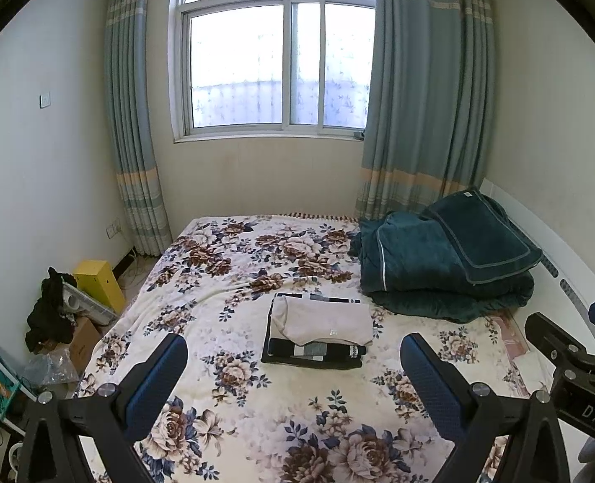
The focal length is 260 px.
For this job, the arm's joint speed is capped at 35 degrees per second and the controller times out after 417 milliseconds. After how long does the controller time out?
The controller times out after 417 milliseconds.

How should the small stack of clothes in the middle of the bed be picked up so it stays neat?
Support the stack from underneath and lift it slowly while keeping it level.

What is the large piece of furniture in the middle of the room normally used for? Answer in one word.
Sleeping

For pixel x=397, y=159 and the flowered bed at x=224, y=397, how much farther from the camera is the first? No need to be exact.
The depth gap between the flowered bed at x=224, y=397 and the farther pixel x=397, y=159 is 85 cm.

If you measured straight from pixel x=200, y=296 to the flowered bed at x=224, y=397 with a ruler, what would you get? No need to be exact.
Between pixel x=200, y=296 and the flowered bed at x=224, y=397, the distance is 47 cm.

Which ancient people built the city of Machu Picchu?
The Inca built Machu Picchu.

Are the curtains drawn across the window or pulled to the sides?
The curtains are pulled to the sides of the window.

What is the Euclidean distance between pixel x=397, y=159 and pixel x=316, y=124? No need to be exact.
Going straight from pixel x=397, y=159 to pixel x=316, y=124 covers 59 cm.

